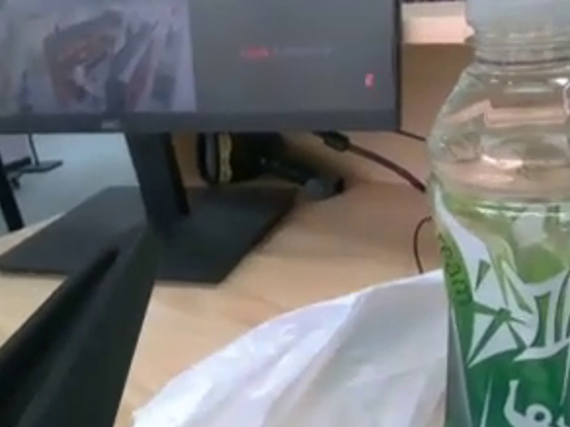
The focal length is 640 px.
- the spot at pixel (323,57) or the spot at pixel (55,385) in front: The spot at pixel (55,385).
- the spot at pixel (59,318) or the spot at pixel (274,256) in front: The spot at pixel (59,318).
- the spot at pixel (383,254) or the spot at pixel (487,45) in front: The spot at pixel (487,45).
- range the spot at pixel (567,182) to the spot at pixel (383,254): 13 inches.
